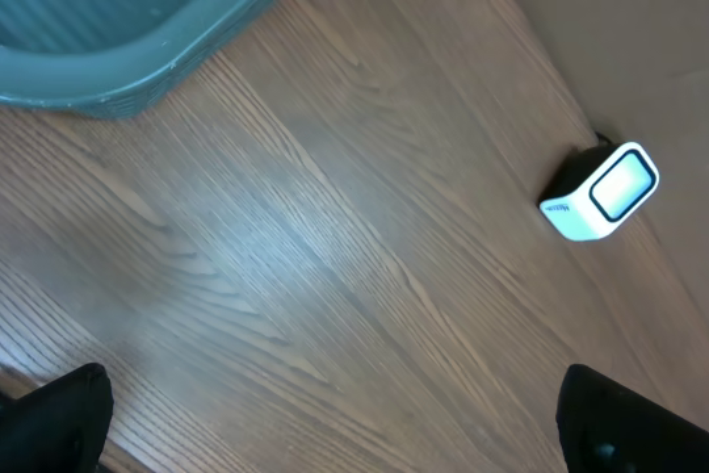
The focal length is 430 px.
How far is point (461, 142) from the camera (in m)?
0.55
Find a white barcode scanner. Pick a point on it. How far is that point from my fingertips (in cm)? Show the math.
Where the fingertips would meet: at (323, 389), depth ~ 9.5 cm
White barcode scanner: at (604, 183), depth ~ 55.0 cm
Forward = object depth - fingertip depth = 55.0 - 9.5 = 45.5 cm
Right of the fingertips ~ 36.1 cm
Down from the fingertips ~ -10.5 cm
Distance = sqrt(forward**2 + right**2 + down**2) = sqrt(45.5**2 + 36.1**2 + (-10.5)**2) = 59.0 cm
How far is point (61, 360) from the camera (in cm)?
39.3
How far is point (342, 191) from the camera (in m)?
0.49
